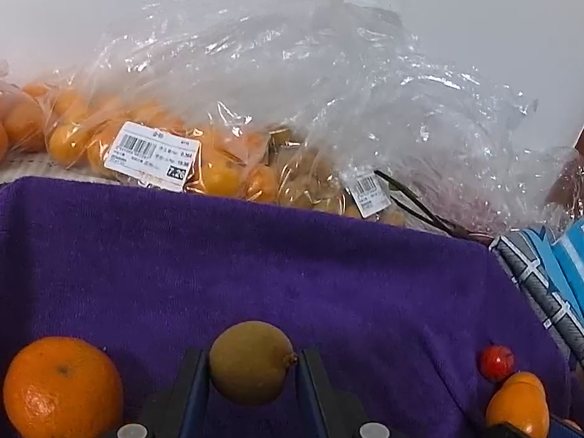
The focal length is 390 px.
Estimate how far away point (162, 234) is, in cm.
18.9
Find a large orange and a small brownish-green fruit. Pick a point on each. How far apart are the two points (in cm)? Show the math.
Large orange: pixel (61, 395), depth ≈ 10.1 cm
Small brownish-green fruit: pixel (251, 362), depth ≈ 11.1 cm
Difference across the image ≈ 5.8 cm
Depth difference = 11.1 - 10.1 = 1.0 cm
Straight-line distance = sqrt(difference across the image^2 + depth difference^2) = sqrt(5.8^2 + 1.0^2) = 5.9 cm
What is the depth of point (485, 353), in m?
0.205
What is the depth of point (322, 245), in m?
0.224
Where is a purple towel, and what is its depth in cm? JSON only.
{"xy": [233, 267], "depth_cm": 20.6}
